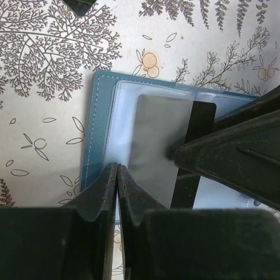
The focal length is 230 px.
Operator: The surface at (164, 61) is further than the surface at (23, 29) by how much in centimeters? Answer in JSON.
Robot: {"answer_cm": 4.1}
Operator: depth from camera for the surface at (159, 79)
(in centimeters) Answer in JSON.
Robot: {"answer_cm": 15.6}
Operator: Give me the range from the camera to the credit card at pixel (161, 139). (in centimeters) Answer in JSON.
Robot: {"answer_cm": 15.9}
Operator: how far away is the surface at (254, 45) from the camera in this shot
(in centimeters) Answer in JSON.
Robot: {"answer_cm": 18.6}
